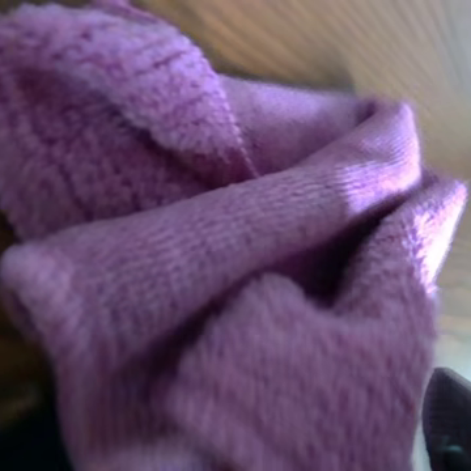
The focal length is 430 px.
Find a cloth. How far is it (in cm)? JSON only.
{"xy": [230, 211], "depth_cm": 8.0}
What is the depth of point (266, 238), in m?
0.082
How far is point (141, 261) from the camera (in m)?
0.069
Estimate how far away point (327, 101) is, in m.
0.143
